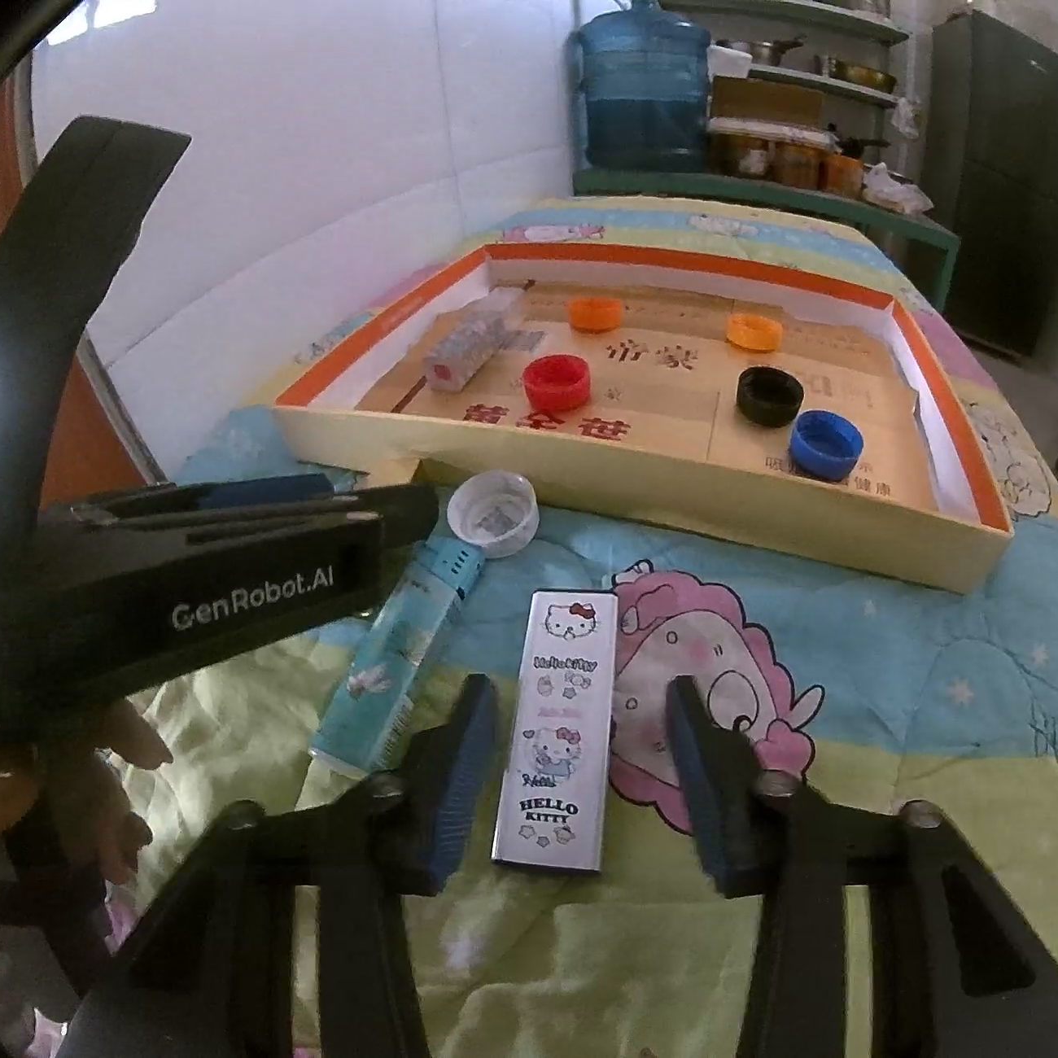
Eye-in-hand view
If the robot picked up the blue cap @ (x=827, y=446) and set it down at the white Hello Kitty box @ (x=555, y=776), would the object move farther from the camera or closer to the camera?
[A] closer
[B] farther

A

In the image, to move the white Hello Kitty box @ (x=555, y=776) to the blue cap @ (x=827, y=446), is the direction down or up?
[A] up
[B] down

A

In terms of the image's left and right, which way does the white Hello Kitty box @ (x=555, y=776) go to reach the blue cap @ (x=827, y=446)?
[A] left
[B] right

B

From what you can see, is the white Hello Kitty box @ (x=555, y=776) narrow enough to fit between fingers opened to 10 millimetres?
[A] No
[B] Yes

A

